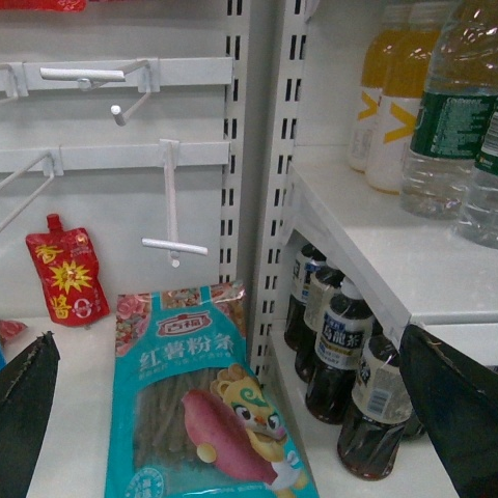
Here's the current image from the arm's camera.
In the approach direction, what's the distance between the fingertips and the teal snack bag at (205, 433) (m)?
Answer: 0.196
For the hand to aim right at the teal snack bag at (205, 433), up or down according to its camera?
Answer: down
